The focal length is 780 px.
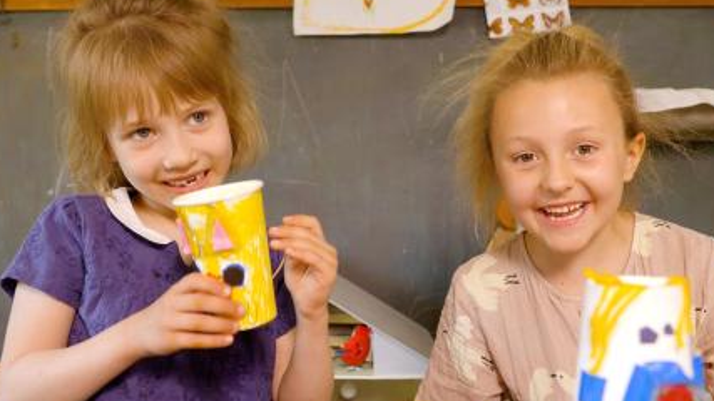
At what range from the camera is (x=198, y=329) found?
697mm

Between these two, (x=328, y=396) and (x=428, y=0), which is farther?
(x=428, y=0)

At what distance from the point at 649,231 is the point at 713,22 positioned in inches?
59.4

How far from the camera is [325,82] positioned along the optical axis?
7.69 feet

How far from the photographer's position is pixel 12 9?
7.73 feet

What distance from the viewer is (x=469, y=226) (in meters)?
2.32

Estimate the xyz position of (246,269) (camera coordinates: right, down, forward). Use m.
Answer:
(-0.10, 0.06, 0.68)

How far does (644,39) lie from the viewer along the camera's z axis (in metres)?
2.29

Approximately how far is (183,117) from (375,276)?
149cm

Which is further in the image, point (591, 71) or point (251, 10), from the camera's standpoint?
point (251, 10)

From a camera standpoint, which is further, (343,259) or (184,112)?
(343,259)

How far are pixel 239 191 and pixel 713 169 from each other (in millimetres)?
2023

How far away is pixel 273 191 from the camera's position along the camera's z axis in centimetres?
236

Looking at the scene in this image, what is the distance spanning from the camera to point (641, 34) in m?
2.29

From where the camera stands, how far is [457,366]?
3.31 ft

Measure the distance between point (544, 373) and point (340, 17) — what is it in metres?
1.54

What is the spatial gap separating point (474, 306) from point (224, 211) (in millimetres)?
490

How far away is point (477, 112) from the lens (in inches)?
43.5

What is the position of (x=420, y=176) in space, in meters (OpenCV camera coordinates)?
(0.19, -0.07, 2.35)

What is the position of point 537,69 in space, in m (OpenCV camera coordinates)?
(0.23, -0.17, 1.02)

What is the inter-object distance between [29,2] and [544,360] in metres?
1.97
